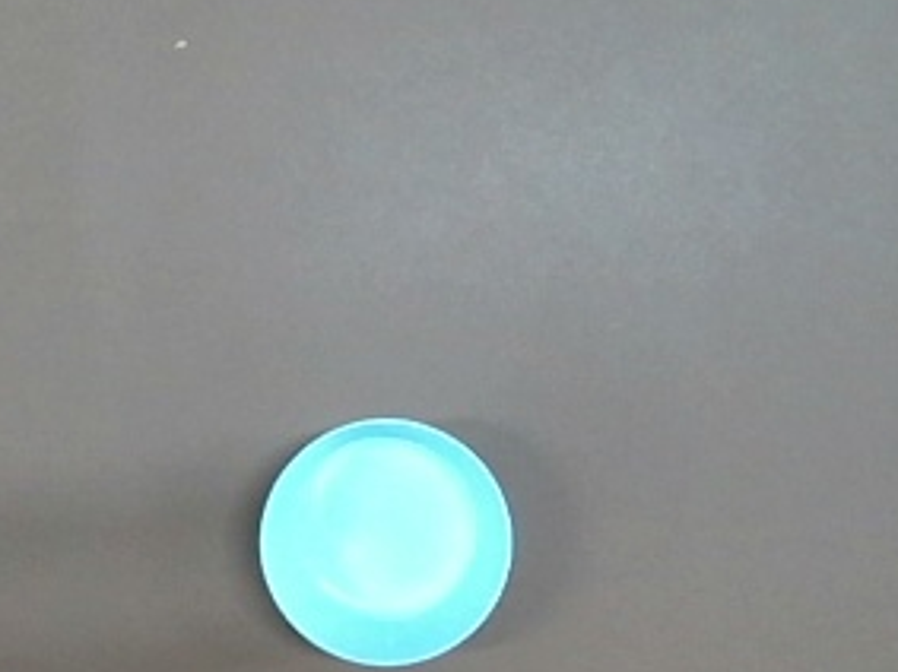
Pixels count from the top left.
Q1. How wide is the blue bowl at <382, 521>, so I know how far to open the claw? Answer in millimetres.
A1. About 123 mm.

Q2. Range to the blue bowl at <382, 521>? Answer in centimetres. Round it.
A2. About 62 cm.

